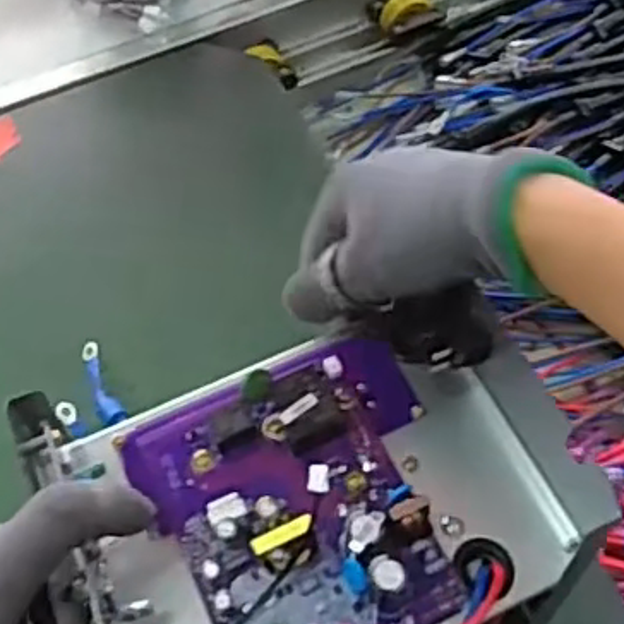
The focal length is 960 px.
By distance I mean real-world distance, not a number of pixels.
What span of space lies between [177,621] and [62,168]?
0.41 meters

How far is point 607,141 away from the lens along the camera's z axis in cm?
75.0

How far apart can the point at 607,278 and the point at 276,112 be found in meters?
0.44

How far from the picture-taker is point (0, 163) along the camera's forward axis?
716 millimetres

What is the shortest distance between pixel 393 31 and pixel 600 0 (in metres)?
0.18

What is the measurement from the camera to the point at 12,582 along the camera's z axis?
13.06 inches

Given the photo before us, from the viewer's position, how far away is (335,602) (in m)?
0.40

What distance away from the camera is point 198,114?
0.75m

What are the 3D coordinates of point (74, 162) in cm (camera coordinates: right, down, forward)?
(-18.3, -11.6, 72.5)

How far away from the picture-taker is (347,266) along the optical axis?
1.361ft

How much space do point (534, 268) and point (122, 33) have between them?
0.54 meters

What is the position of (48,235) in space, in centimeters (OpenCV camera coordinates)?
(-19.5, -5.7, 70.1)

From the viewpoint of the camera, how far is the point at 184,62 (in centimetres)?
77.1

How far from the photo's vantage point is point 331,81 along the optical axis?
827 millimetres

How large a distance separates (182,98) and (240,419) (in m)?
0.40

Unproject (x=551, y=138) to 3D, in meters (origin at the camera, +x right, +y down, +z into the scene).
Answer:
(0.190, -0.140, 0.761)

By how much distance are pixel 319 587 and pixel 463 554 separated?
0.212 ft

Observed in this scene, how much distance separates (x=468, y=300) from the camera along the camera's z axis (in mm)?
424
